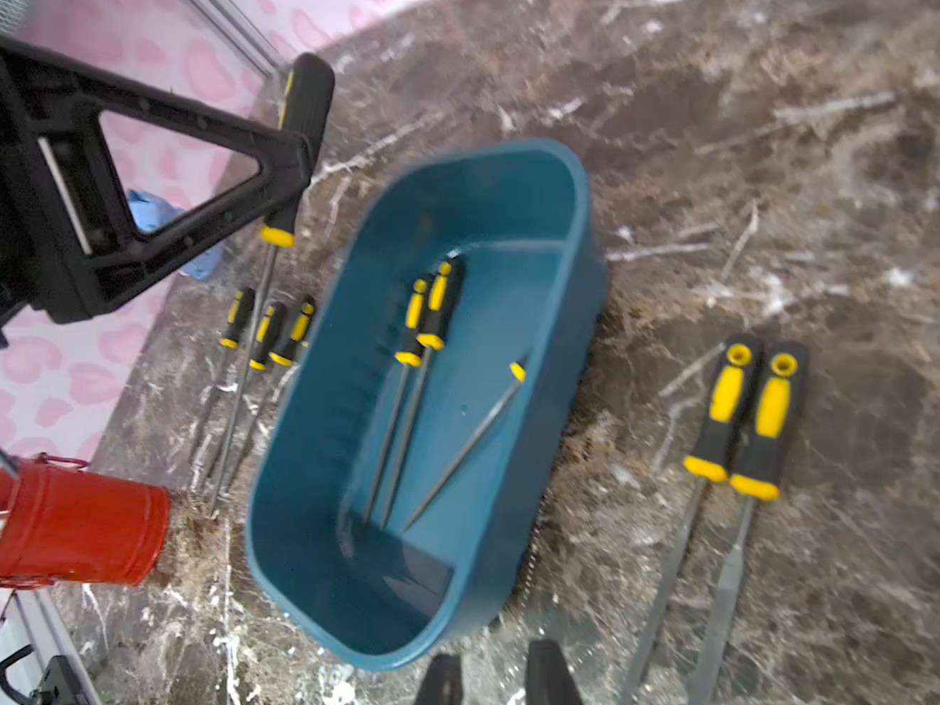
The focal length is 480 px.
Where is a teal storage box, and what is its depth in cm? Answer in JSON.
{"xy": [386, 589], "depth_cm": 28.0}
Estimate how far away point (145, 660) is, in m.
0.41
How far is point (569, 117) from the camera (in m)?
0.33
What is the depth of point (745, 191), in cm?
24.1
